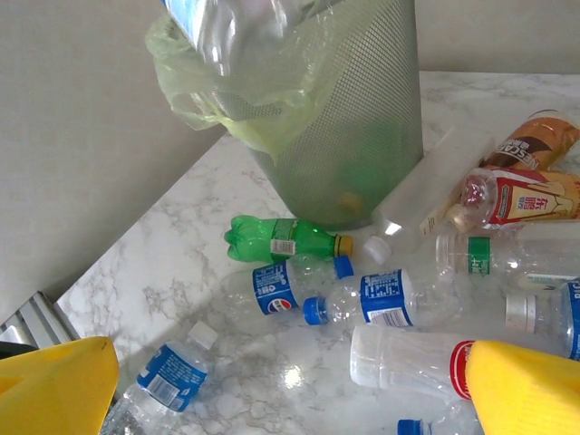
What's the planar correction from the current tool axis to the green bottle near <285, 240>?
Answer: 0.9 cm left, 13.1 cm down
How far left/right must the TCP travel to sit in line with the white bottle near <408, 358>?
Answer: 9.6 cm right
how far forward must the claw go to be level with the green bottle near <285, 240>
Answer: 31.4 cm
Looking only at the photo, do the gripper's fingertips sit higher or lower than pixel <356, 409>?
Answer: higher
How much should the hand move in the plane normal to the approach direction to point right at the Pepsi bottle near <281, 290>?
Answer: 1.3 cm left, 16.4 cm down
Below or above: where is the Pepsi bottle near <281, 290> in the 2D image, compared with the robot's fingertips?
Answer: above
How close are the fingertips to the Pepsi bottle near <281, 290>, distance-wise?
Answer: 30.6 cm
